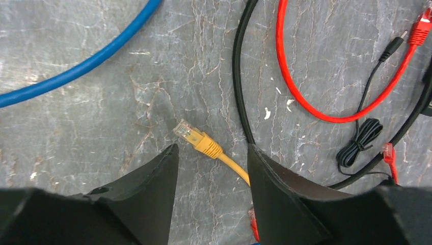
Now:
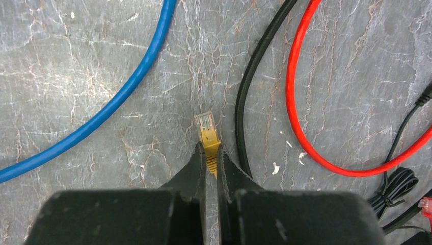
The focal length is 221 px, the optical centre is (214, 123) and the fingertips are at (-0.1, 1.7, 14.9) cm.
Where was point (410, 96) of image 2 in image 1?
[374, 53]
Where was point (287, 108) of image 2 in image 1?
[277, 55]
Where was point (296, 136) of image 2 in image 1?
[285, 82]
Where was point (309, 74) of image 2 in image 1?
[294, 25]
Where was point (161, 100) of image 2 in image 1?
[167, 39]
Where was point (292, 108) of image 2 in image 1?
[282, 55]
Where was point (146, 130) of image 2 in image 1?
[153, 68]
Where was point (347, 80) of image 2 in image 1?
[325, 34]
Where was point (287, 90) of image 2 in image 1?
[277, 37]
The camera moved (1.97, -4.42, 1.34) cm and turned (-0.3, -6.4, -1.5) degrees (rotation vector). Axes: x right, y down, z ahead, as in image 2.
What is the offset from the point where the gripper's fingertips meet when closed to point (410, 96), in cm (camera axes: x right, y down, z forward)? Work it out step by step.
Match in image 1: (374, 53)
Lens distortion: small
Without the rotation = (374, 53) rotated by (0.3, 6.4, 1.5) degrees = (418, 50)
Shift in y = 50 - 96 = -46 px
Pixels from centre = 50 - 123 = -73 px
Depth = (focal length × move down - pixels from centre × move ahead) / shift = (221 × (-4.42) - (-73) × 1.34) / (-46) = (-976.82 - (-97.82)) / (-46) = -879 / (-46) = 19.1 cm
Right of the camera ≈ 17.1 cm
Down from the camera ≈ -2.4 cm
From the fingertips = (right, down, depth) - fingertips = (17.1, -2.4, 19.1) - (-0.1, 1.7, 14.9) = (17.2, -4.1, 4.2) cm
Would closing now pinch that exact spot? no
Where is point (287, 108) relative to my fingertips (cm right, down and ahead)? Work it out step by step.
Match in image 1: (277, 55)
Lens distortion: small
Without the rotation = (277, 55) rotated by (0.3, 6.4, 1.5) degrees = (307, 53)
Shift in y = 53 - 108 = -55 px
Pixels from centre = 53 - 123 = -70 px
Depth = (focal length × move down - pixels from centre × move ahead) / shift = (221 × (-4.42) - (-70) × 1.34) / (-55) = (-976.82 - (-93.8)) / (-55) = -883.02 / (-55) = 16.1 cm
Right of the camera = (x - centre x) × depth / focal length = (287 - 214) × 16.1 / 221 = 5.3 cm
Down from the camera = (y - centre y) × depth / focal length = (108 - 123) × 16.1 / 221 = -1.1 cm
From the fingertips = (right, down, depth) - fingertips = (5.3, -1.1, 16.1) - (-0.1, 1.7, 14.9) = (5.4, -2.8, 1.2) cm
Would closing now pinch that exact spot? no
